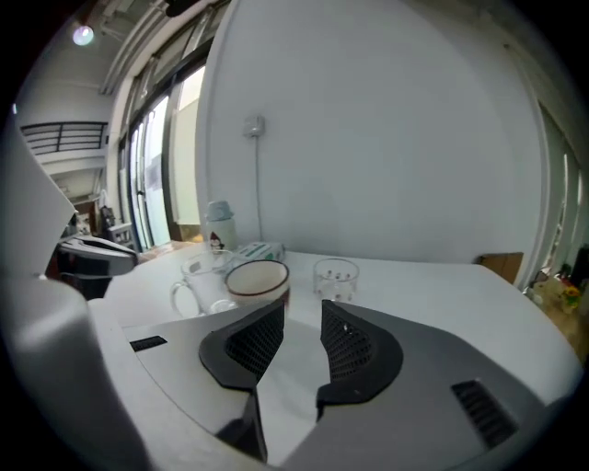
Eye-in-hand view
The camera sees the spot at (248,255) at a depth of 31.6 centimetres.
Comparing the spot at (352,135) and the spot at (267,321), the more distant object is the spot at (352,135).
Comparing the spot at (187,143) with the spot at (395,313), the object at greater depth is the spot at (187,143).
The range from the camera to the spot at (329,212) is 49.6 centimetres.
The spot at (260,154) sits 51.4 centimetres from the camera.
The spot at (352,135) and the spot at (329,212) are 28.6 centimetres apart.
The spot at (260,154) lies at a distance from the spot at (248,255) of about 42.9 centimetres.
